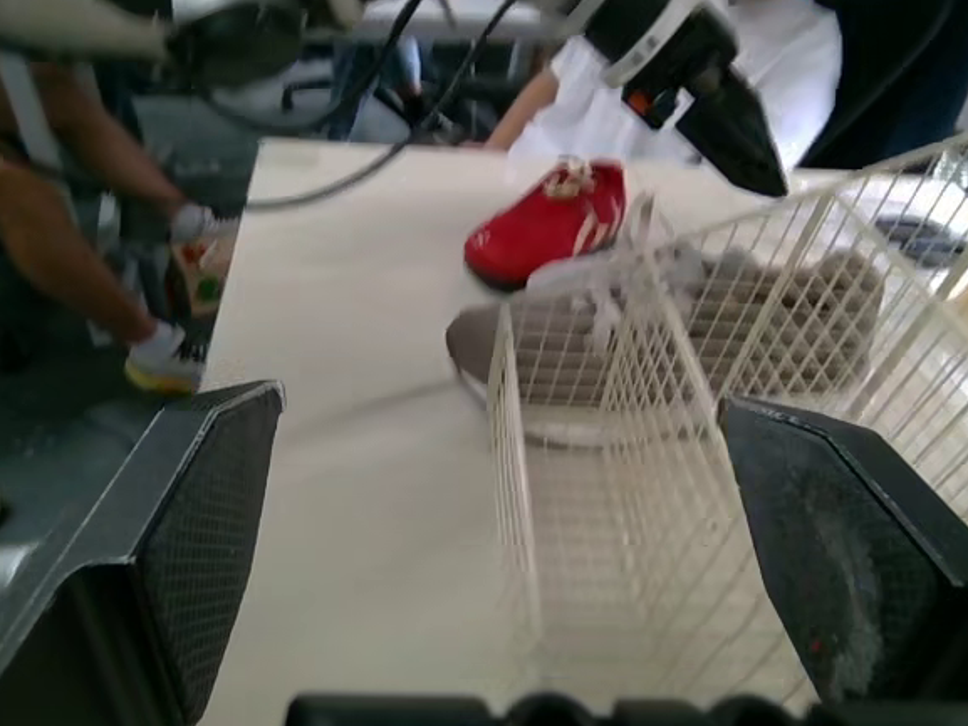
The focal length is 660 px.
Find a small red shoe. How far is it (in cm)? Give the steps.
Pixel: (569, 217)
Edges: (531, 189), (565, 257)
Apparent span = √((565 - 531)² + (257 - 189)²) = 76 px
True span ≈ 6.3 cm
Depth = focal length · true span / apparent span = 660 · 6.3 / 76 = 54.7 cm
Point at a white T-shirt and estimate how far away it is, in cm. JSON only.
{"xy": [789, 36], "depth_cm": 86.4}
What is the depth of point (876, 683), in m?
0.07
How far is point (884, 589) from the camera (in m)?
0.07
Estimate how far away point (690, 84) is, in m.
0.34
